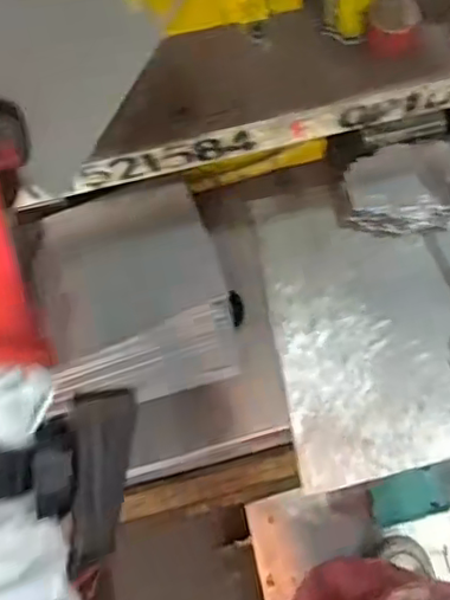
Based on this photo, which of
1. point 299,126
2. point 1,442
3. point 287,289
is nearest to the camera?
point 1,442

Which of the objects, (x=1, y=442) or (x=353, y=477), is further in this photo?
(x=353, y=477)

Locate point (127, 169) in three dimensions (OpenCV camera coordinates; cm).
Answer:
(-7.6, -10.5, 54.4)

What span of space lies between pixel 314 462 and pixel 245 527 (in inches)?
33.68

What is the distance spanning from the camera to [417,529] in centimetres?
129.4

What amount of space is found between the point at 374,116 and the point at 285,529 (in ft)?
3.297

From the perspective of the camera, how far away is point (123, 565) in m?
1.375

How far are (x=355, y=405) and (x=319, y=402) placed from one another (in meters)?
0.031

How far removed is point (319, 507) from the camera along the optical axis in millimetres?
1324

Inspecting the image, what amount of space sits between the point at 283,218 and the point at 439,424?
0.227 metres

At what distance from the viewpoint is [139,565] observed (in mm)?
1387

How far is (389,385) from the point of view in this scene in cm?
58.7

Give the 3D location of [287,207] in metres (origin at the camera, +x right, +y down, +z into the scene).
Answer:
(0.059, -0.087, 0.628)

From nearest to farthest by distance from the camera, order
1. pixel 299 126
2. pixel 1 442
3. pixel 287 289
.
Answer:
pixel 1 442, pixel 299 126, pixel 287 289

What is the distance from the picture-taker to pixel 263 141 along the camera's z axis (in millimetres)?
538

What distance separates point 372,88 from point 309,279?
185mm

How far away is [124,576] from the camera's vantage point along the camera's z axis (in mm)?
1379

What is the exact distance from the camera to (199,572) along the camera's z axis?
4.542 ft

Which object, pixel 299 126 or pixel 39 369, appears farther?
pixel 299 126

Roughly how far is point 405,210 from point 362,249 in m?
0.065

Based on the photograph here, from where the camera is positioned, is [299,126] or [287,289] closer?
[299,126]

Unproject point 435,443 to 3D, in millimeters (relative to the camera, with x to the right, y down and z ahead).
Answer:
(176, 117, 567)

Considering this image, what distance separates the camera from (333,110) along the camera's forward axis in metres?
0.515
